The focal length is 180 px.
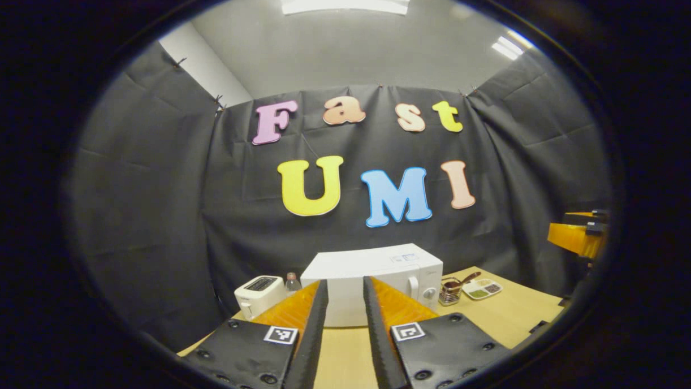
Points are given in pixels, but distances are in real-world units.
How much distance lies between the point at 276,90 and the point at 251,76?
501 millimetres

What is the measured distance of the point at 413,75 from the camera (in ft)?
5.897

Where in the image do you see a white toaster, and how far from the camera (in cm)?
[259,292], 49.7 cm

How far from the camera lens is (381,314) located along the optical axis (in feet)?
0.262

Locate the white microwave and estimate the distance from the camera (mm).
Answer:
(374, 267), 504 mm

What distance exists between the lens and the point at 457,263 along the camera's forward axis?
79.4 cm

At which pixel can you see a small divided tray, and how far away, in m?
[478, 289], 0.506 m

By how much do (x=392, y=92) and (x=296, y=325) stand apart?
1.413 metres

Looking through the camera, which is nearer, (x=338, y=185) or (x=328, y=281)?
(x=328, y=281)

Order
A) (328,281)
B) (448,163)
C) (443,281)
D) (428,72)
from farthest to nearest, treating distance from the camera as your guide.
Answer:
(428,72)
(448,163)
(443,281)
(328,281)

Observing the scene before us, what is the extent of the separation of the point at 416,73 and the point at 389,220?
7.512ft

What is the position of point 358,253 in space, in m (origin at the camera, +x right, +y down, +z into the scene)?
(0.054, 0.269, 0.687)

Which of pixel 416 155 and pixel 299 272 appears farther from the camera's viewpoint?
pixel 416 155

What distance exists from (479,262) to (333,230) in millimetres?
895

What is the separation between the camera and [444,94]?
1102 mm

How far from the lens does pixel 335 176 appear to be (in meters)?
0.903

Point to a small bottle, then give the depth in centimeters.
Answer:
(291, 282), 57.8 centimeters

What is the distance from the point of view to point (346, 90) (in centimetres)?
107.9

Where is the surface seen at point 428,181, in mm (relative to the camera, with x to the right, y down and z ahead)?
(461, -84, 921)

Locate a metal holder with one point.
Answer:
(449,292)

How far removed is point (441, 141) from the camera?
98.5 cm

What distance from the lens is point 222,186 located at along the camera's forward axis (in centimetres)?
85.5

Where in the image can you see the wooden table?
[505, 319]
